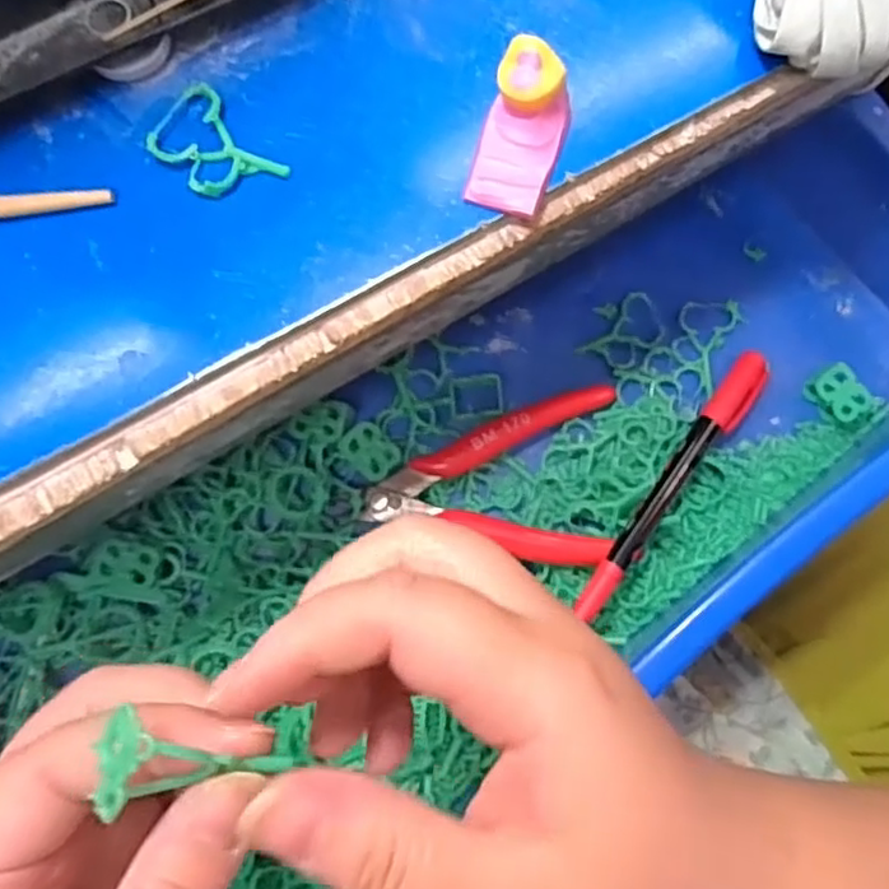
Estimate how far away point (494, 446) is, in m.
0.320
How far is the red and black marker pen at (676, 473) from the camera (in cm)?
33.1
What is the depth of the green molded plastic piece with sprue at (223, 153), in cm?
22.9
